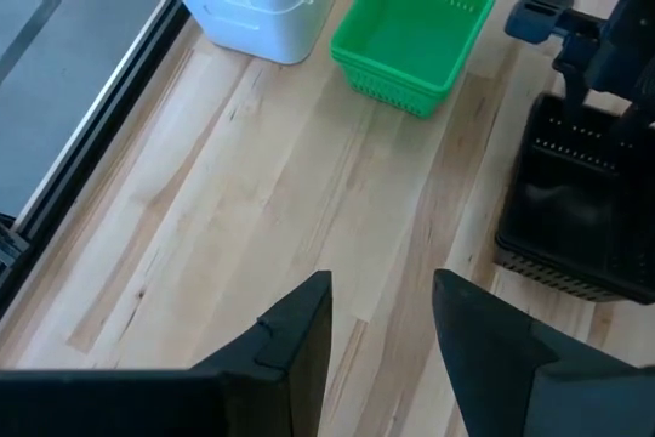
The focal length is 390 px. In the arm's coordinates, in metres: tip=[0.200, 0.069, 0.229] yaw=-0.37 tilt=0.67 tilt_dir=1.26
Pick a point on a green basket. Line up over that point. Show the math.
Green basket: pixel (403, 40)
Spot straight below the gripper: (377, 330)
Gap right in the image ≈ 0.034 m
Gap up in the image ≈ 0.303 m
Image right, in the arm's axes = (cos(yaw), sin(yaw)) = (cos(-0.37), sin(-0.37)) = (0.932, -0.362)
Image up, in the arm's axes = (-sin(yaw), cos(yaw)) = (0.362, 0.932)
Move = gap right * image right + gap up * image up = 0.034 * (0.932, -0.362) + 0.303 * (0.362, 0.932) = (0.141, 0.270) m
Goal = tip + move = (0.200, 0.069) + (0.141, 0.270) = (0.341, 0.339) m
Length of the move = sqrt(0.141^2 + 0.270^2) = 0.305 m
Lined up already (within 0.02 m)? 0.305 >= 0.02, so no
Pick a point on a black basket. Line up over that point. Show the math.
Black basket: pixel (584, 234)
Spot straight below the gripper: (377, 330)
Gap right in the image ≈ 0.189 m
Gap up in the image ≈ 0.083 m
Image right, in the arm's axes = (cos(yaw), sin(yaw)) = (cos(-0.37), sin(-0.37)) = (0.932, -0.362)
Image up, in the arm's axes = (-sin(yaw), cos(yaw)) = (0.362, 0.932)
Move = gap right * image right + gap up * image up = 0.189 * (0.932, -0.362) + 0.083 * (0.362, 0.932) = (0.206, 0.009) m
Goal = tip + move = (0.200, 0.069) + (0.206, 0.009) = (0.406, 0.078) m
Length of the move = sqrt(0.206^2 + 0.009^2) = 0.206 m
Lined up already (within 0.02 m)? 0.206 >= 0.02, so no
